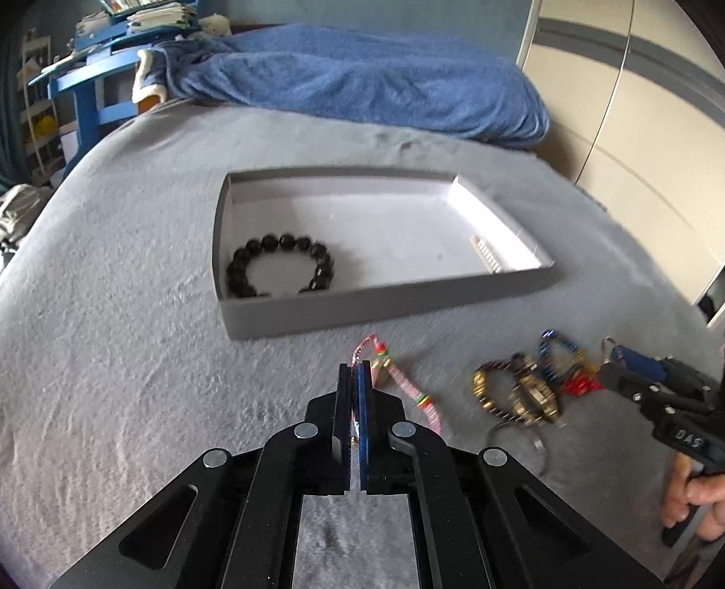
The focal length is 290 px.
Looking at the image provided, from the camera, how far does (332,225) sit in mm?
278

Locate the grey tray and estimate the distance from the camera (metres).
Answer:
[379, 305], 0.188 metres

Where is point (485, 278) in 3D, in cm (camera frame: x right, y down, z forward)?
(9.3, -1.3, 20.8)

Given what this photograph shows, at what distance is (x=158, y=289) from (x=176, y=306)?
2.7 centimetres

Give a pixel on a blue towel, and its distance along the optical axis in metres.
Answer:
(379, 82), 0.701 metres

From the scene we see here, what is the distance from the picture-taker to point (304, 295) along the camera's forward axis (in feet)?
0.52

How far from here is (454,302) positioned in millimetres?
219

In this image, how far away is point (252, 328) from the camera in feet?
0.54

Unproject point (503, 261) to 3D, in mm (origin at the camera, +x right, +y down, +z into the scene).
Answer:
(152, -36, 290)

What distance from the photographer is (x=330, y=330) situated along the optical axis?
190 mm

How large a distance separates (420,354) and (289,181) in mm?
223

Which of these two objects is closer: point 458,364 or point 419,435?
point 419,435

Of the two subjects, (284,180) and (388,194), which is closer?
(284,180)

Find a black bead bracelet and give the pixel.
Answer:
[279, 268]

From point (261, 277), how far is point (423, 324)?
0.408 ft

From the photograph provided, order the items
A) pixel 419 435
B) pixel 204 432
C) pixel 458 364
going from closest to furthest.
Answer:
1. pixel 419 435
2. pixel 204 432
3. pixel 458 364

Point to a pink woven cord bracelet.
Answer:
[401,379]

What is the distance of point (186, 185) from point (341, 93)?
2.013 ft

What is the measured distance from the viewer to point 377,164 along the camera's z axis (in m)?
0.42

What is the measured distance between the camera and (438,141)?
0.67m

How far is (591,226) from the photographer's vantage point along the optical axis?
0.49 meters
